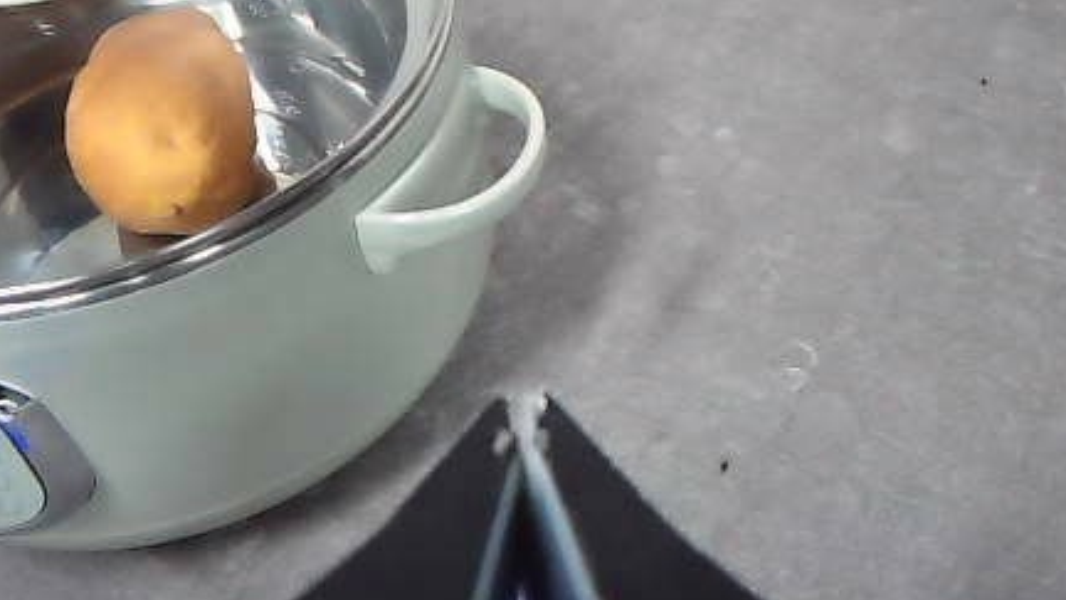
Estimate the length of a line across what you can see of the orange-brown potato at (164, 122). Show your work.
Physical size ~ 6.1 cm
Opposite edges: (67, 136), (253, 111)
Apparent size = sqrt((253 - 67)**2 + (136 - 111)**2) = 188 px
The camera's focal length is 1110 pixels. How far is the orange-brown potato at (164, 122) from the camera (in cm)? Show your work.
Depth = focal length * physical size / apparent size = 1110 * 6.1 / 188 = 36.0 cm
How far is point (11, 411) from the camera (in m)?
0.290
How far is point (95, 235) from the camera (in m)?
0.437
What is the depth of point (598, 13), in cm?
56.0
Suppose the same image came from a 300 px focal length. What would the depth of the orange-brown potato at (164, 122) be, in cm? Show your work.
Depth = focal length * physical size / apparent size = 300 * 6.1 / 188 = 9.7 cm
